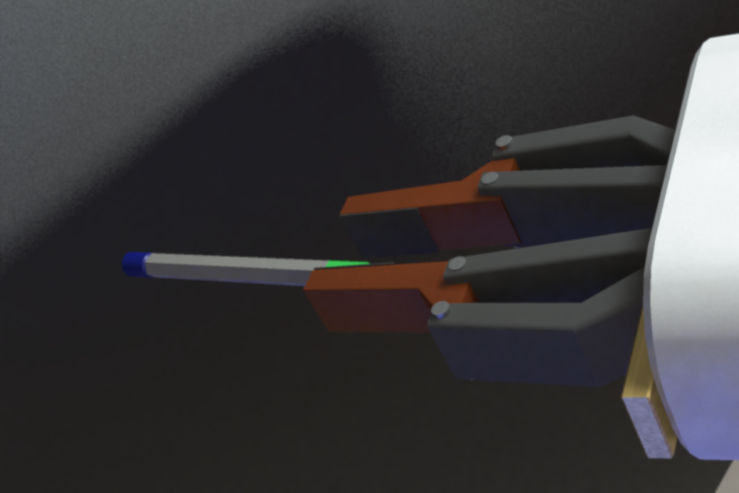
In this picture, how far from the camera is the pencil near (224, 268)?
approx. 13.7 inches
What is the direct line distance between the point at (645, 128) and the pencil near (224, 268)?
approx. 5.0 inches
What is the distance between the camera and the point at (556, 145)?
approx. 12.3 inches
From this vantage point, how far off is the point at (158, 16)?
approx. 14.5 inches
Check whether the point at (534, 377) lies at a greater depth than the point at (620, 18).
no
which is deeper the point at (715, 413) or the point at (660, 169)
the point at (660, 169)
